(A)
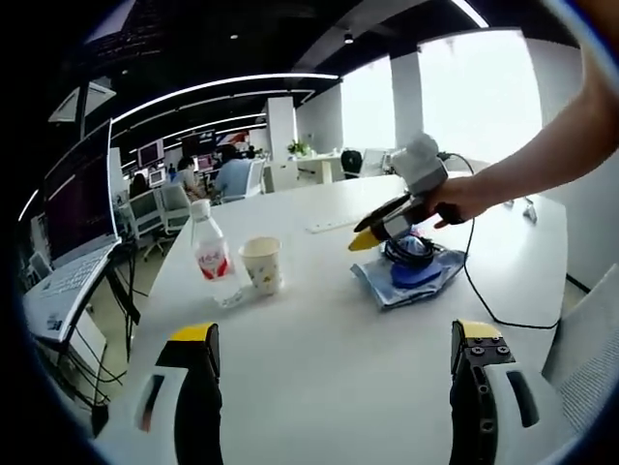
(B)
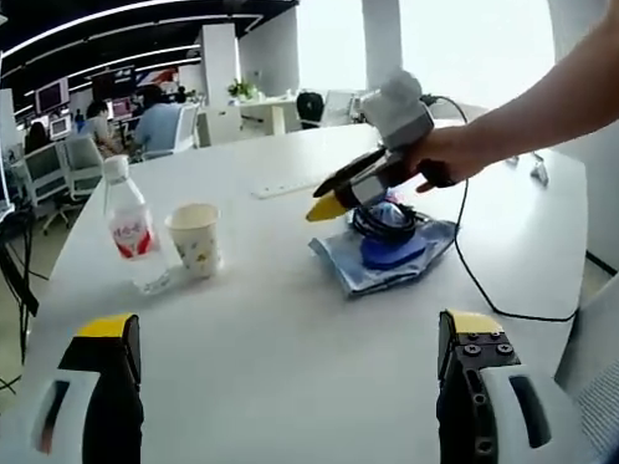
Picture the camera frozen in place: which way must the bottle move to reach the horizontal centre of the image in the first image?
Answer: right
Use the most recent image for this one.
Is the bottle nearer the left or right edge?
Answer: left
